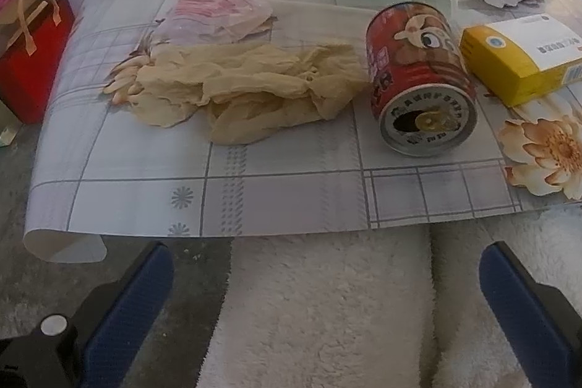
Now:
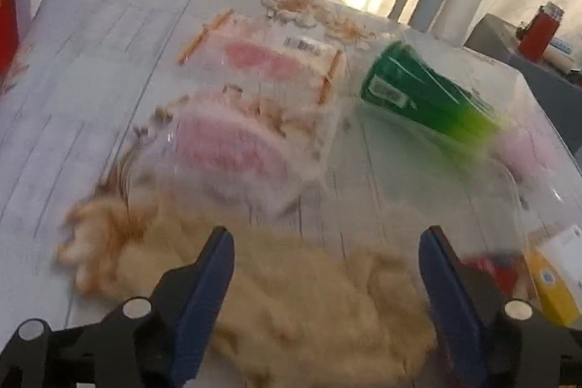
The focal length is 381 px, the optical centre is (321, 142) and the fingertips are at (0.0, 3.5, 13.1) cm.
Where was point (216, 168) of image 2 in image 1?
[203, 18]
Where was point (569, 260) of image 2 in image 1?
[529, 32]
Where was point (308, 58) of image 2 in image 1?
out of view
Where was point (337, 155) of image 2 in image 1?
out of view
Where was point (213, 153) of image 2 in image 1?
[199, 9]
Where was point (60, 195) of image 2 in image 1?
[106, 65]
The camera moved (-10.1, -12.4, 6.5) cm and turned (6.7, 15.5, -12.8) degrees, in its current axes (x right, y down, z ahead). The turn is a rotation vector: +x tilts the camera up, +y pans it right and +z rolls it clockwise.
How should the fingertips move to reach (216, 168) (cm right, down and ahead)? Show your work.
Match in image 1: (203, 18)
Lens distortion: too large to triangulate
Depth by eye: about 22.9 cm
Right of the camera: about -6.5 cm
Down from the camera: about 1.6 cm
From the fingertips = (right, down, depth) - fingertips = (-6.5, 1.6, 22.9) - (0.0, 3.5, 13.1) = (-6.5, -1.9, 9.8) cm
Would the fingertips close on that exact spot? no
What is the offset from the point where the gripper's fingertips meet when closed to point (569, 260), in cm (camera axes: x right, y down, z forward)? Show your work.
Match in image 1: (529, 32)
Lens distortion: too large to triangulate
Depth by eye: about 25.8 cm
Right of the camera: about 20.8 cm
Down from the camera: about 9.8 cm
From the fingertips = (right, down, depth) - fingertips = (20.8, 9.8, 25.8) - (0.0, 3.5, 13.1) = (20.8, 6.3, 12.7) cm
Would the fingertips close on that exact spot? no
